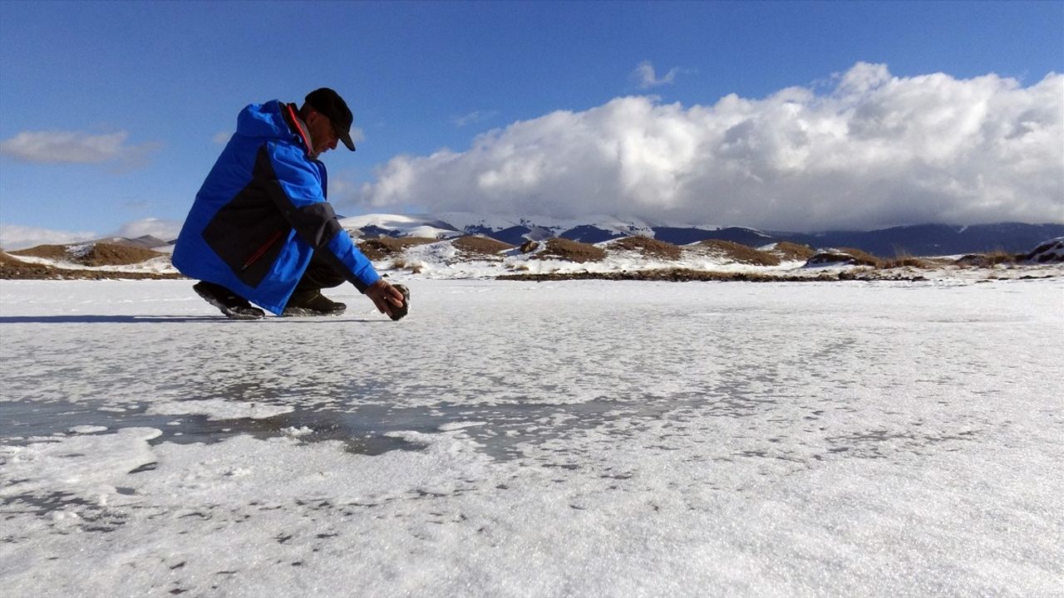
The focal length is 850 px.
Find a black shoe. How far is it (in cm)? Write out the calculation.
Pixel: (228, 301)
Edges: (194, 284), (261, 317)
Span in the image = sqrt((261 - 194)**2 + (317 - 284)**2) = 75 px
Actual span ~ 32.9 cm
Distance from the camera = focal length * actual span / span in the image = 850 * 32.9 / 75 = 372.9 cm
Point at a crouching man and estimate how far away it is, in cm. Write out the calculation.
Pixel: (278, 219)
Edges: (276, 100), (278, 313)
Span in the image = sqrt((278 - 276)**2 + (313 - 100)**2) = 213 px
Actual span ~ 81.0 cm
Distance from the camera = focal length * actual span / span in the image = 850 * 81.0 / 213 = 323.2 cm
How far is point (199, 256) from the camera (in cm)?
333.5
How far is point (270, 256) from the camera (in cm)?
325.1
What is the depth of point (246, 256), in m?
3.26
